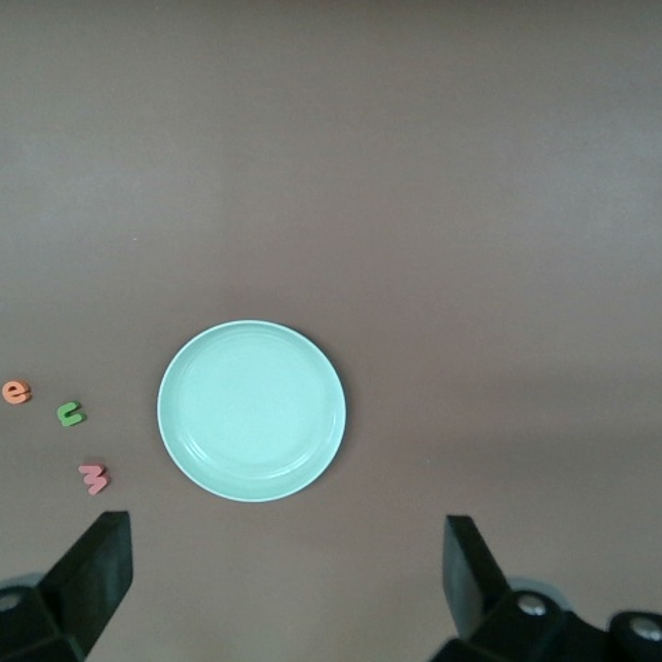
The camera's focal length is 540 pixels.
What's the depth of the mint-green plate near (251, 399) in this frame? Answer in cm. Approximately 58.2 centimeters
Width across the mint-green plate near (251, 399), please. Answer in cm. Approximately 19.9 centimeters
